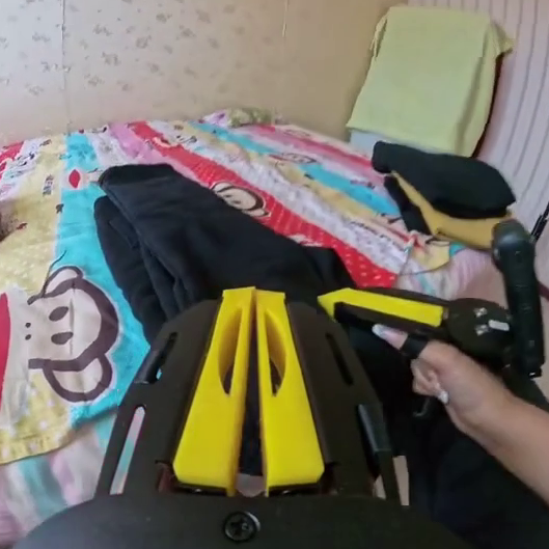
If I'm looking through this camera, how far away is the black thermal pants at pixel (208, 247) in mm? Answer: Estimated at 319 mm.
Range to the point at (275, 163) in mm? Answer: Looks like 959 mm.
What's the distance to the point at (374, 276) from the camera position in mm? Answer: It's 429 mm away.
